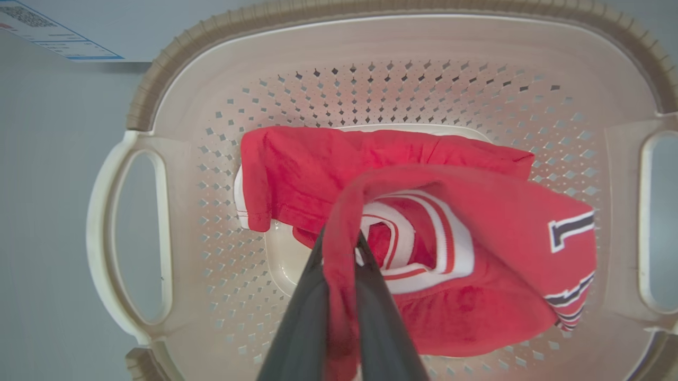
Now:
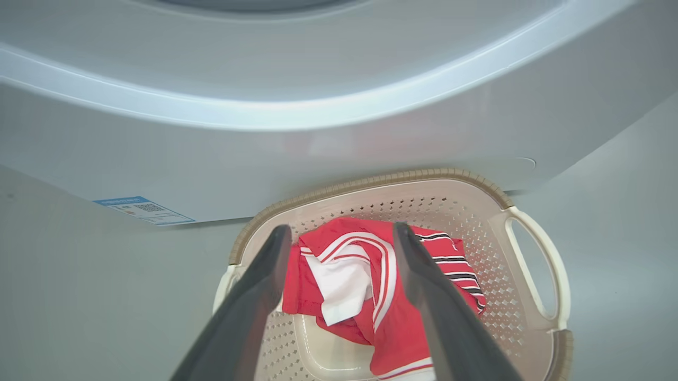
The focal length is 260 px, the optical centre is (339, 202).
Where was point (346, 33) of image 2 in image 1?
out of view
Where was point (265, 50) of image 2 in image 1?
out of view
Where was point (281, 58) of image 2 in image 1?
out of view
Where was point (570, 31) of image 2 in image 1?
out of view
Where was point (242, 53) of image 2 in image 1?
out of view
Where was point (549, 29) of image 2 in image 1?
out of view
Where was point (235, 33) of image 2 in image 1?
out of view
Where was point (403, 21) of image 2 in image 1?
out of view
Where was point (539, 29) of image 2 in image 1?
out of view
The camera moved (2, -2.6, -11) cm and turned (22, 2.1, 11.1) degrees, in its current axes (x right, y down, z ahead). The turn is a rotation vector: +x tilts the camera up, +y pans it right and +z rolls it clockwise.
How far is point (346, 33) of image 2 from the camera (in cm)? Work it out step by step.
Same point in image 1: out of view, so can't triangulate
Estimated depth ≈ 15.7 cm
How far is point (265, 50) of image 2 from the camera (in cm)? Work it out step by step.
Same point in image 1: out of view, so can't triangulate
Estimated depth ≈ 16.4 cm
